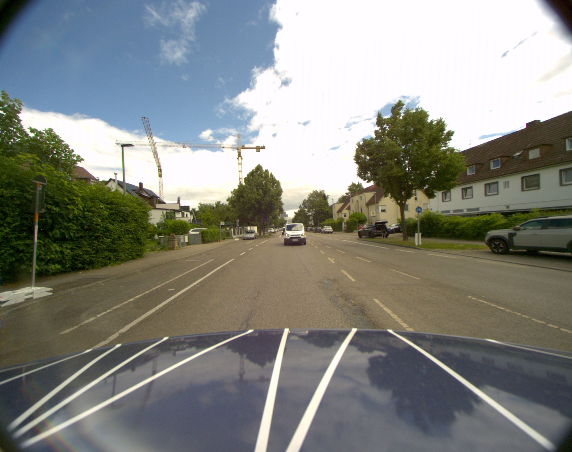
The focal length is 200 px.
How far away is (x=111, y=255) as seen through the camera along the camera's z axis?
899 cm

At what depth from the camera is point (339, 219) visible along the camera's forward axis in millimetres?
52929

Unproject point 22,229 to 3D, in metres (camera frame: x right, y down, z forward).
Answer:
(-7.66, 0.04, 5.81)

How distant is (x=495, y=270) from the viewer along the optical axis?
7.02m

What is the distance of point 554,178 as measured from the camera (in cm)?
1768

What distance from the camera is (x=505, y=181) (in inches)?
832

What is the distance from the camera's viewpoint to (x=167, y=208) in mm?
37807

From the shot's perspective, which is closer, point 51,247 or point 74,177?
point 51,247

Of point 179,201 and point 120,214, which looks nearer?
point 120,214

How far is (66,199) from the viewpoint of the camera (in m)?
6.90

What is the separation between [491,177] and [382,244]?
16467 mm

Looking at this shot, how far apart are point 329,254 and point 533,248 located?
8304 millimetres

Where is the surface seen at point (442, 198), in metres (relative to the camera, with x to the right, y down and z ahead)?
(21.86, -4.25, 28.28)

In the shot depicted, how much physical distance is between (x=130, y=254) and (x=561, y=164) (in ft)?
107

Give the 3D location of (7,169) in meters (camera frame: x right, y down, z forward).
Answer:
(-7.56, -1.59, 5.43)

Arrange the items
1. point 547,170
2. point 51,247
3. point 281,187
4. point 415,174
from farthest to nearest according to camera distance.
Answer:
point 281,187
point 547,170
point 415,174
point 51,247

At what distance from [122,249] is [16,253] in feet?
12.4

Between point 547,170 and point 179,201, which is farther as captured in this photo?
point 179,201

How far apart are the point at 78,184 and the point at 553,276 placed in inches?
631

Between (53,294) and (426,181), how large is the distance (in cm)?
2064

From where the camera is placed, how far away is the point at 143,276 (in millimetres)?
7868

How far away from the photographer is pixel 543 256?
868 centimetres

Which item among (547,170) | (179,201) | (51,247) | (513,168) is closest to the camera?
(51,247)
